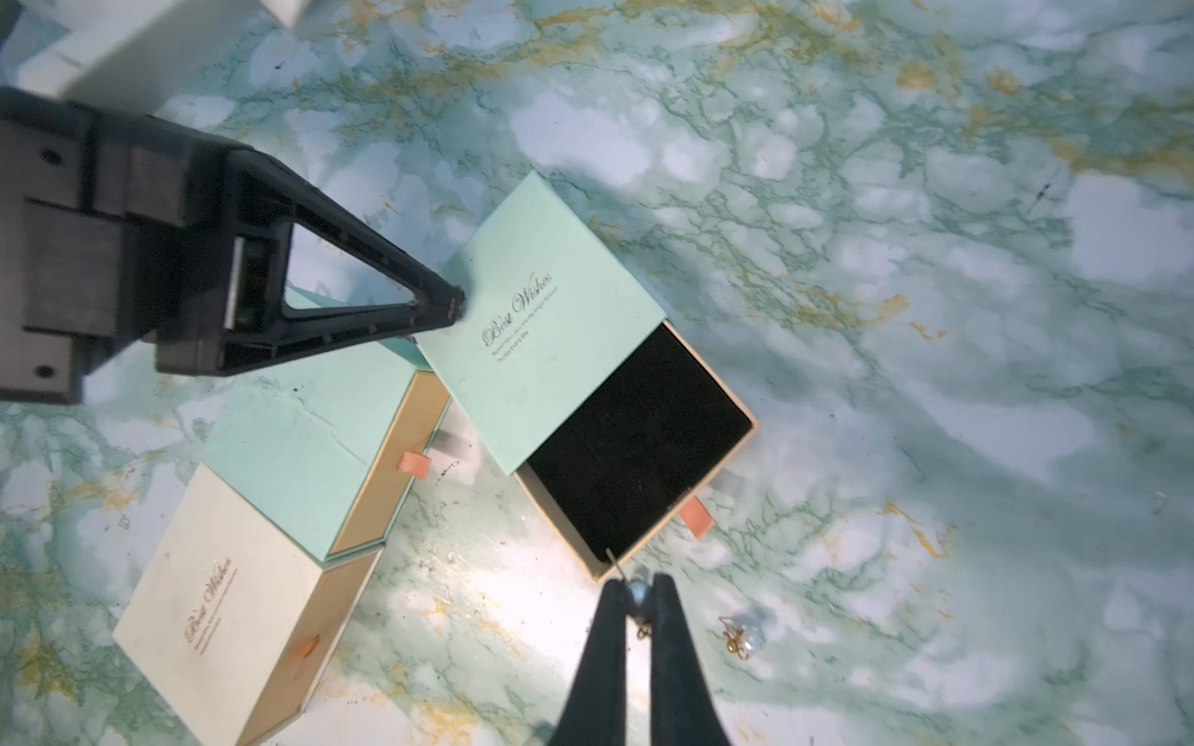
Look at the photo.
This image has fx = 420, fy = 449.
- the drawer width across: 2.2 inches
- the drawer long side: 3.4 inches
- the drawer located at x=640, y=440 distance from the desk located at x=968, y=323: 5.7 inches
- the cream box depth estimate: 7.7 inches
